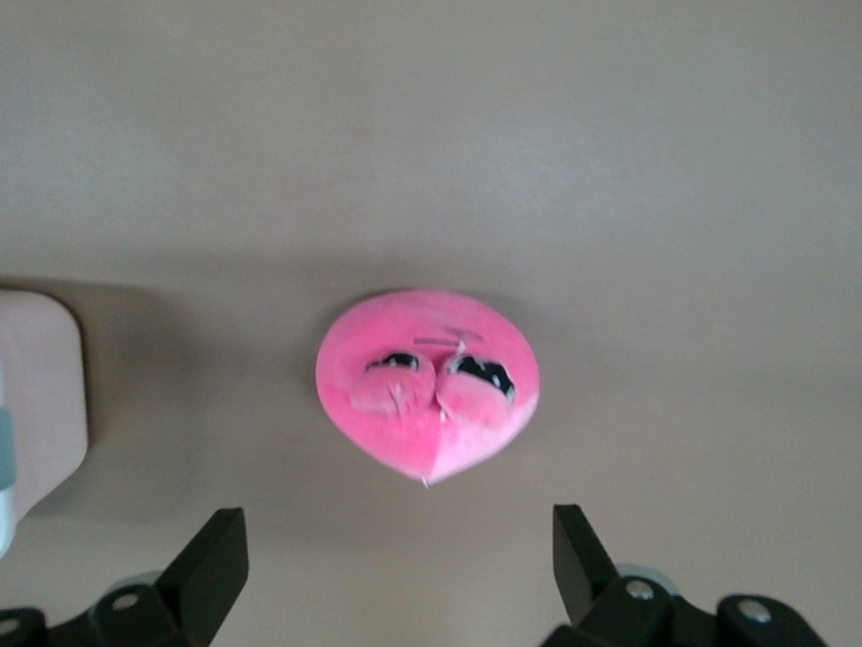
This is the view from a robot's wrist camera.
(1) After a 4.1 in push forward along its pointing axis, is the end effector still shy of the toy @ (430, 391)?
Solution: yes
